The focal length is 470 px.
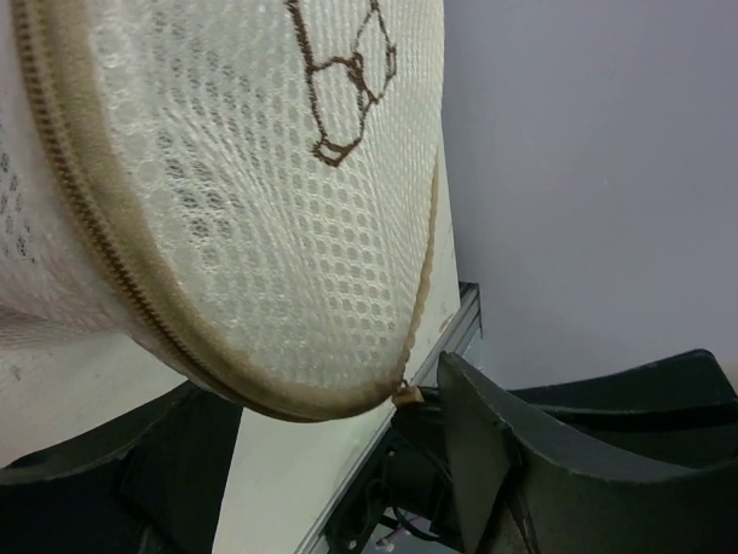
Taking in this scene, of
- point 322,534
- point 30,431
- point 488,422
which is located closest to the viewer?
point 488,422

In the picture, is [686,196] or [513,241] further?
[513,241]

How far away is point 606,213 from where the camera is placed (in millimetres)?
539

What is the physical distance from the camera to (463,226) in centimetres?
63.5

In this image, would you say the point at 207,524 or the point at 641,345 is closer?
the point at 207,524

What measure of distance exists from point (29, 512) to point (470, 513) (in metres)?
0.088

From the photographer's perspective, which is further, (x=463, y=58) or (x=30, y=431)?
(x=463, y=58)

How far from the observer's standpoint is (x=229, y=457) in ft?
0.416

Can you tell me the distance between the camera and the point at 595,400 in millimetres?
173

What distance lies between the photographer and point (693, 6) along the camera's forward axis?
41.4 centimetres

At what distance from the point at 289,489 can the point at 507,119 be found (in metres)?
0.446

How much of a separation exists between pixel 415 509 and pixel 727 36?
51.9cm

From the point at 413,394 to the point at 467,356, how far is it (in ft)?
1.778

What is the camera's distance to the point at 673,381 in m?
0.174

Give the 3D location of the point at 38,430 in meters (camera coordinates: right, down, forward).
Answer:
(-0.150, 0.069, 0.212)

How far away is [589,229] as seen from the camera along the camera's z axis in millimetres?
558

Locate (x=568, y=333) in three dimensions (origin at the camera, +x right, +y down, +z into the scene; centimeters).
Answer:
(27.4, 7.7, 64.4)

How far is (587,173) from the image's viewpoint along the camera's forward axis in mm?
527

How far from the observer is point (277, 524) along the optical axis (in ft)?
1.200

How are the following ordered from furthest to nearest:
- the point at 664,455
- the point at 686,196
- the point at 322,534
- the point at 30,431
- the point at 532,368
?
the point at 532,368
the point at 686,196
the point at 322,534
the point at 30,431
the point at 664,455

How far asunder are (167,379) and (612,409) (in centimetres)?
22.6

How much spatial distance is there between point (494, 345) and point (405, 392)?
58.7 centimetres

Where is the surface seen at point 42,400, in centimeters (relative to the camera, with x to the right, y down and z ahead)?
(-14.8, 5.6, 21.3)
